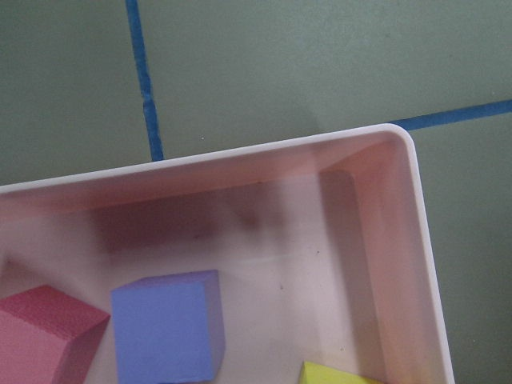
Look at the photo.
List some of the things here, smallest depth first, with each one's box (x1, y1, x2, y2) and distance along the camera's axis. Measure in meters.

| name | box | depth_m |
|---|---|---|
| blue block | [111, 270, 225, 384] | 0.235 |
| red block | [0, 286, 110, 384] | 0.240 |
| pink plastic bin | [0, 124, 454, 384] | 0.293 |

